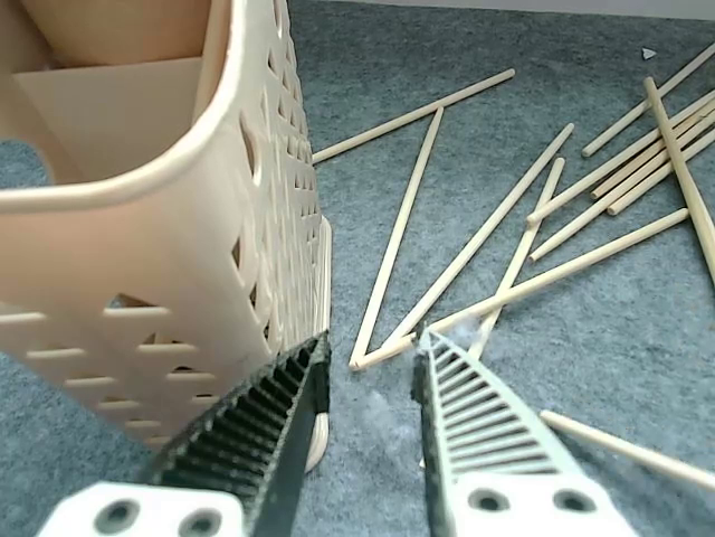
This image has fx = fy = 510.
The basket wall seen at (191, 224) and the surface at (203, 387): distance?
6.8 cm
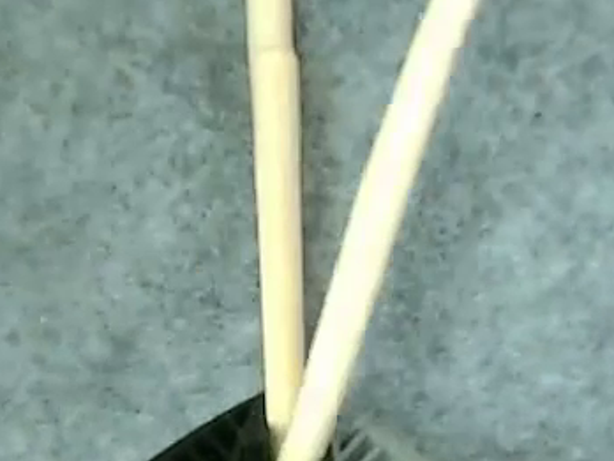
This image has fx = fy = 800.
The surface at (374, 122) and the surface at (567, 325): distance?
4.1 cm
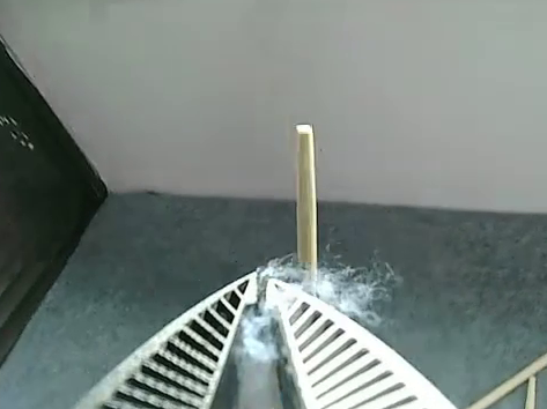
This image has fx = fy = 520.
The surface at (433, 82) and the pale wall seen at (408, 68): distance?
2.1 cm
